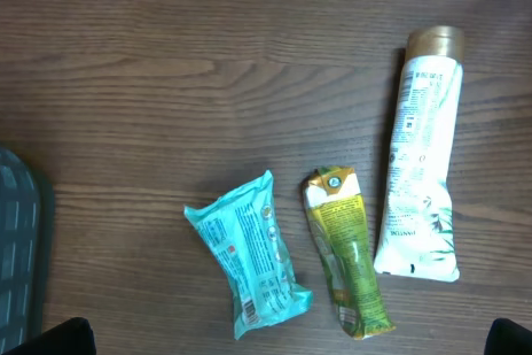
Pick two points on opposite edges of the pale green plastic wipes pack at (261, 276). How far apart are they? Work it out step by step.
Actual span: about 12.0 cm
Opposite edges: (227, 193), (280, 322)
Span in the image = sqrt((280 - 227)^2 + (322 - 193)^2) = 139 px
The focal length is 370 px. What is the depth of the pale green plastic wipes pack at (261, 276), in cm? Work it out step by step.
Depth = focal length * actual span / span in the image = 370 * 12.0 / 139 = 31.9 cm
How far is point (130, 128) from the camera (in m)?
0.351
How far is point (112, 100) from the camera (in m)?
0.351
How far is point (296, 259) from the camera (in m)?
0.346
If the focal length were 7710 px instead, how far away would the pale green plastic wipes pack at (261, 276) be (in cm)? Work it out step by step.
Depth = focal length * actual span / span in the image = 7710 * 12.0 / 139 = 665.6 cm
